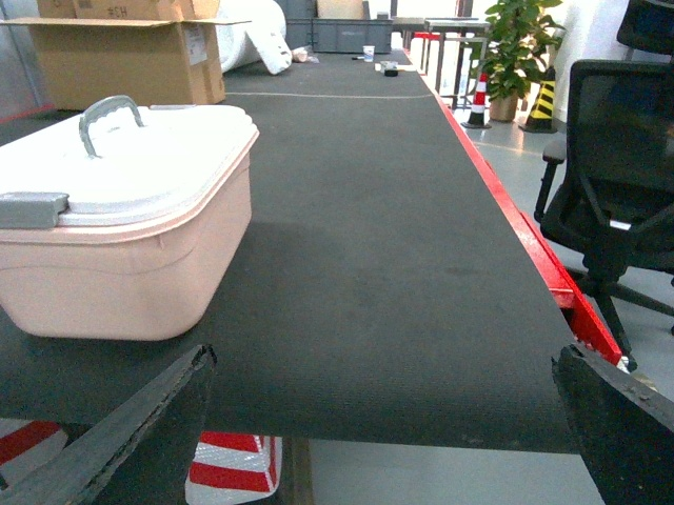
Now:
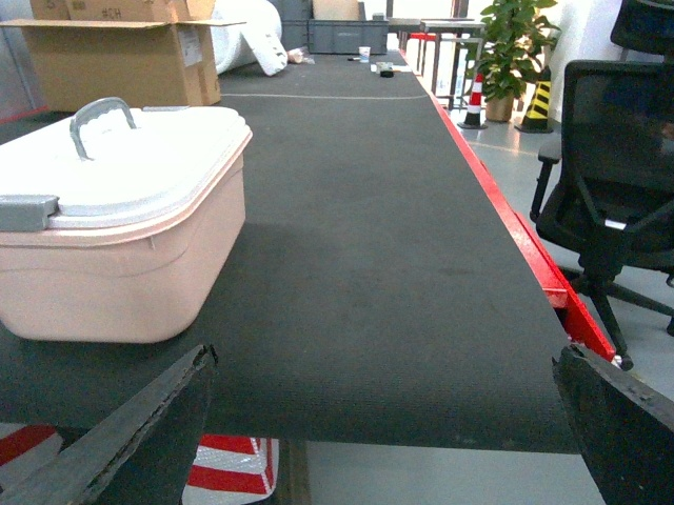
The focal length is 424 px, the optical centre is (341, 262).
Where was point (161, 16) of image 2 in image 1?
[167, 14]
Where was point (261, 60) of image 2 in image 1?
[266, 59]
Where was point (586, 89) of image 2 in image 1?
[591, 89]
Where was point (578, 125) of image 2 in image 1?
[583, 125]
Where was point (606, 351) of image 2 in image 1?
[612, 352]
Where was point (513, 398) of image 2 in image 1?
[519, 398]
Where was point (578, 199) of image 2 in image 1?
[583, 199]
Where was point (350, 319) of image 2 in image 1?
[356, 318]
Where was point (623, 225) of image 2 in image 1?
[628, 226]
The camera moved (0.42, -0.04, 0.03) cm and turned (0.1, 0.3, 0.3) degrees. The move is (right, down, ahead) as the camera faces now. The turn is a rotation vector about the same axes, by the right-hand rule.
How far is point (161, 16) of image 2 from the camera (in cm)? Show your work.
In image 1: (167, 14)
Lens distortion: small
Corrected for the turn = (167, 14) rotated by (-0.1, -0.3, -0.3) degrees = (163, 15)
Parallax in x = 163 - 161 = 2 px, too small to triangulate
Depth ≈ 118.5 cm
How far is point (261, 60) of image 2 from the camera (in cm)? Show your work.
In image 1: (266, 59)
Lens distortion: small
Corrected for the turn = (266, 59) rotated by (-0.1, -0.3, -0.3) degrees = (263, 60)
Parallax in x = 263 - 261 = 2 px, too small to triangulate
Depth ≈ 199.7 cm
